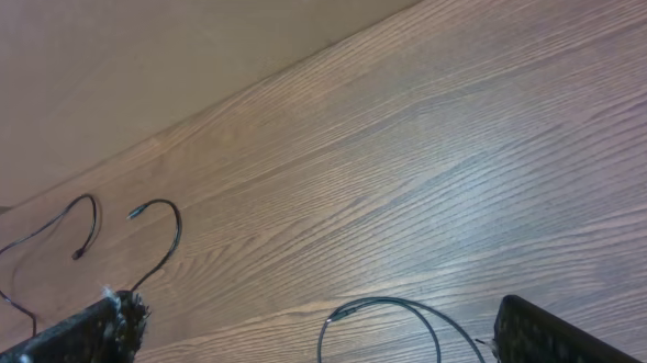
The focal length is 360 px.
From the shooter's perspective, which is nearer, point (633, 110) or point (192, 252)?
point (633, 110)

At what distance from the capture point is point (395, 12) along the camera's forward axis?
1.792 feet

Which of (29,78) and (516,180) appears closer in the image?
(516,180)

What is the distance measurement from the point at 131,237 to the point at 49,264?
0.23 m

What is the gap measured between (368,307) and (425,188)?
0.18m

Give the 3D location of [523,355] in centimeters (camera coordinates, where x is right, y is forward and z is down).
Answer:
(4.6, 8.2, 4.1)

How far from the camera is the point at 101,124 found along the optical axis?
612mm

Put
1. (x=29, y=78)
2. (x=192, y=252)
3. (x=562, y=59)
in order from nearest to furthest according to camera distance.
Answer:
1. (x=562, y=59)
2. (x=29, y=78)
3. (x=192, y=252)

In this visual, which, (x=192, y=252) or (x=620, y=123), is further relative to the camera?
(x=192, y=252)

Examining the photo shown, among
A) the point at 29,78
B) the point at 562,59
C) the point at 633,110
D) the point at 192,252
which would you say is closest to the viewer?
the point at 633,110

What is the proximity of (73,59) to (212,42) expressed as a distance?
0.18 metres

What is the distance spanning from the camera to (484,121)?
46.8 cm

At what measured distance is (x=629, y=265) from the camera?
38.2 centimetres

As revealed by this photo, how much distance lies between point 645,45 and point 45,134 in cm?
86.9

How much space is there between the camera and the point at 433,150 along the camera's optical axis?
0.48 m

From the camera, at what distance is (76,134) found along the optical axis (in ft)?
2.02

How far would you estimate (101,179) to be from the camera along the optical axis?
0.72m

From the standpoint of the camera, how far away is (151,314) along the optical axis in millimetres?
603

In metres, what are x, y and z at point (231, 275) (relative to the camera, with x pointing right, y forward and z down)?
(-0.145, 0.561, 0.149)

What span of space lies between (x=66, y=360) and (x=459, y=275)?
44.1 centimetres

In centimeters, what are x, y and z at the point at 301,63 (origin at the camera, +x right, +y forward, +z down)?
(-3.6, 59.3, -19.8)

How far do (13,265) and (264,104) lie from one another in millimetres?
668

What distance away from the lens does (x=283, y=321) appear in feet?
1.69
